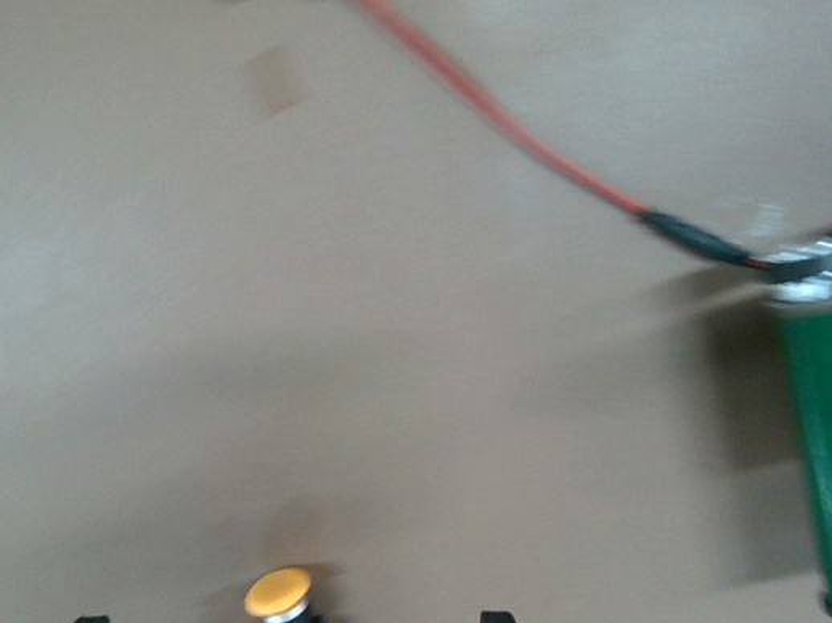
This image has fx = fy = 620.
how wide is the yellow-capped button @ (278, 590), more than 0.02 m? True or false?
True.

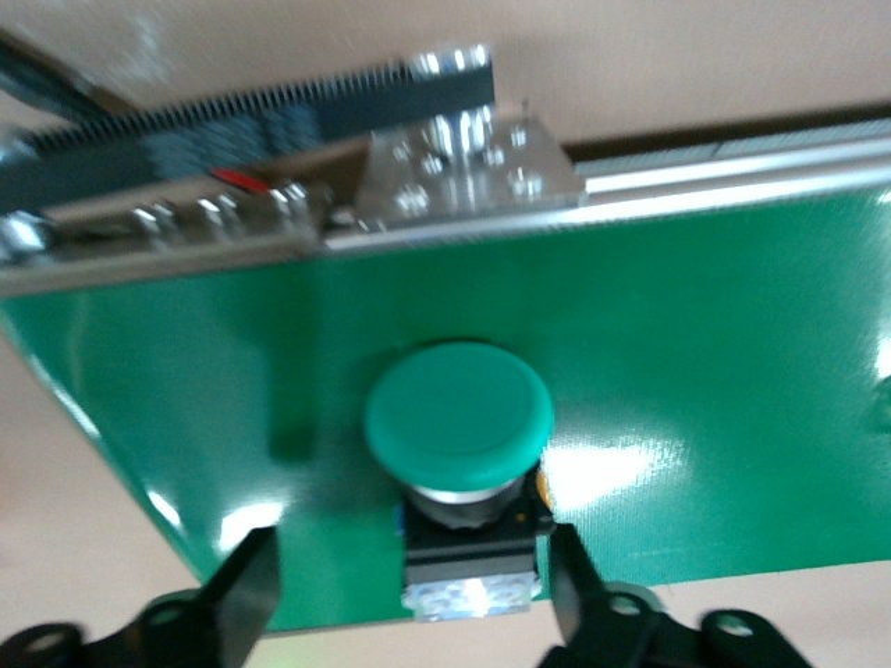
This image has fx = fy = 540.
how wide is the green cap, more than 0.021 m? True or false?
True.

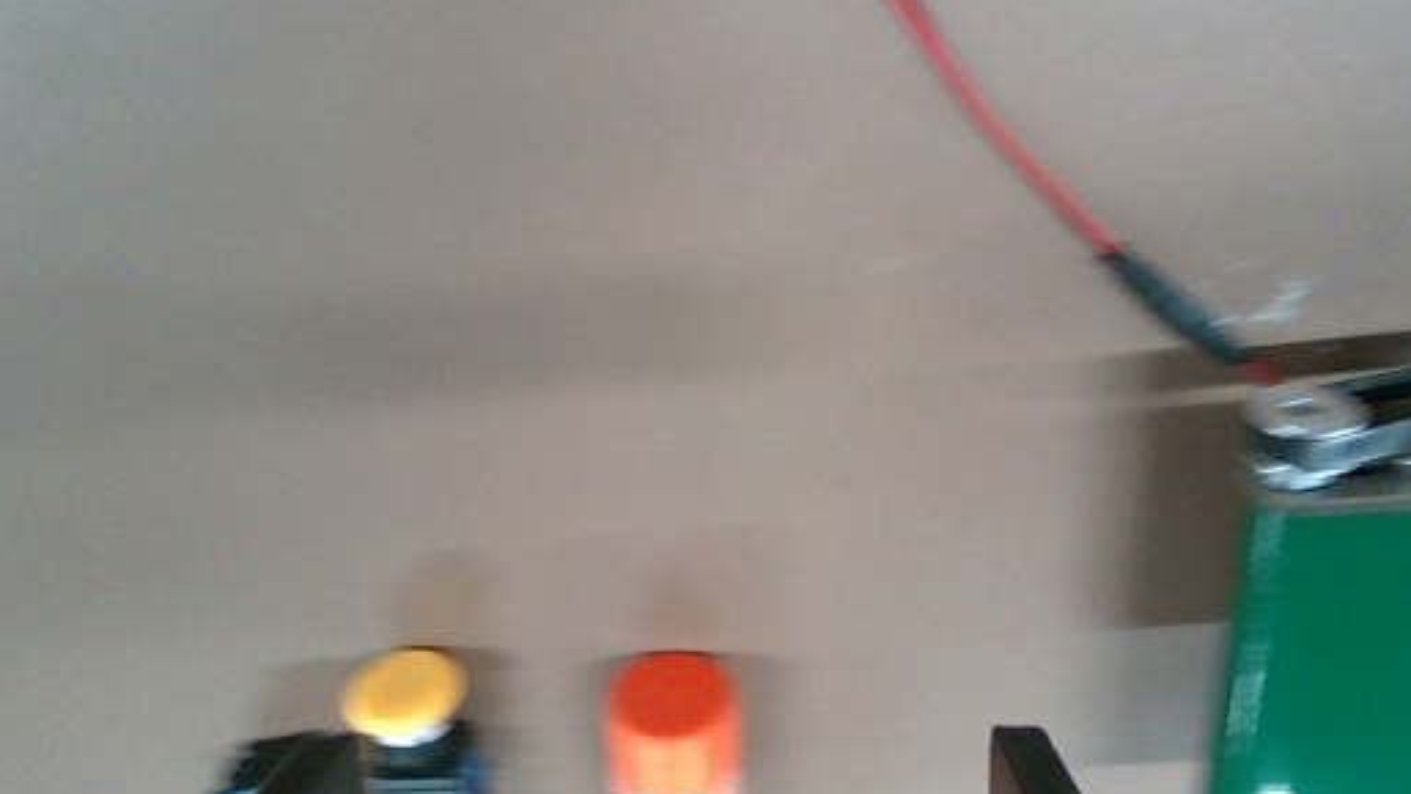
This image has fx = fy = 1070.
how wide is the yellow cap @ (402, 699), more than 0.03 m? True or false?
True.

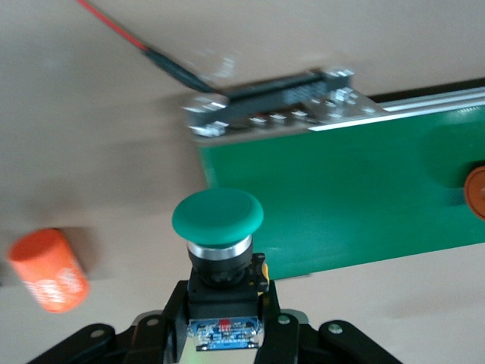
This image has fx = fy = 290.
how wide is the green-capped button, more than 0.08 m? True or false?
False.

